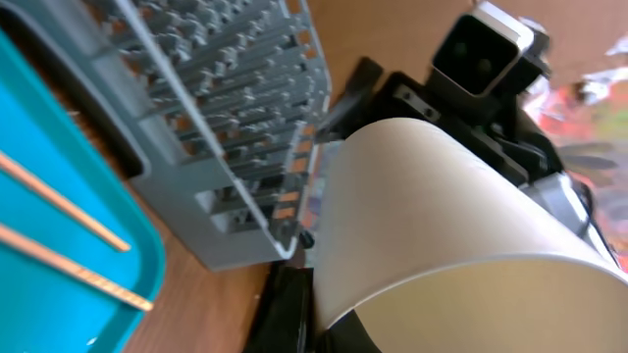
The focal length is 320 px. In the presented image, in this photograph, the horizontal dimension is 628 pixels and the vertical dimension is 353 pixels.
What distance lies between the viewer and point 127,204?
0.278 meters

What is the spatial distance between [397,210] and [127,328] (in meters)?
0.274

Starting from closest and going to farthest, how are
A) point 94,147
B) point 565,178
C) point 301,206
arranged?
1. point 94,147
2. point 565,178
3. point 301,206

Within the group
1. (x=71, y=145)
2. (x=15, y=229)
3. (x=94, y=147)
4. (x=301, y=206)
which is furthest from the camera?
(x=301, y=206)

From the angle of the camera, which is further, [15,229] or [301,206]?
[301,206]

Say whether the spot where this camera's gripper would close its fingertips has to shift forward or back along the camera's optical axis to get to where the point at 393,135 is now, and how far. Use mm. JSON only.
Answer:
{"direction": "forward", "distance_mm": 25}

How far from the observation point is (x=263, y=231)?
33.0cm

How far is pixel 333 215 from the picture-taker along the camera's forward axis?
101 mm

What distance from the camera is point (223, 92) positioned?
0.421 meters

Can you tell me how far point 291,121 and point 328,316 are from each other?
19.86 inches

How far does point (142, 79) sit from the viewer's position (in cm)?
24.5

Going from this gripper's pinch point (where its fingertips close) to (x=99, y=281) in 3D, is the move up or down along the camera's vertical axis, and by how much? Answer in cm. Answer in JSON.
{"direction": "down", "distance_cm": 4.6}

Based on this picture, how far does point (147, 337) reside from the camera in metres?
0.293

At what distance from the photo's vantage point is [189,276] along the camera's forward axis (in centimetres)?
35.6

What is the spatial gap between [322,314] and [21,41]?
0.958ft

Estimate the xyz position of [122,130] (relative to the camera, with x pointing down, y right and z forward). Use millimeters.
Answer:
(-39, -160, 263)

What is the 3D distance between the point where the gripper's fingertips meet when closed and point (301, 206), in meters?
0.338

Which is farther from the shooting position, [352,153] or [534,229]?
[352,153]

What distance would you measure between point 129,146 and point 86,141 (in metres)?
0.030

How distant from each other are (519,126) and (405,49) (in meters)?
0.576

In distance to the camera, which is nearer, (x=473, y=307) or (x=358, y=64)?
(x=473, y=307)

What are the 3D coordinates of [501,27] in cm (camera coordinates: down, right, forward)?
(-8.6, 10.7, 18.1)

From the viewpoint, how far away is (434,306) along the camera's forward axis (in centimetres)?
12.1

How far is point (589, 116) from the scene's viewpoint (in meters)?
0.909

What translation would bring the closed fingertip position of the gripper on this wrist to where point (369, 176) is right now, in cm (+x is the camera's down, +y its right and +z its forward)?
(-3.4, 1.9, 0.9)

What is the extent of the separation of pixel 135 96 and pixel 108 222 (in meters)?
0.112

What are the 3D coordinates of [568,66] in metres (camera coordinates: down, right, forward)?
(-0.283, 0.646, 0.802)
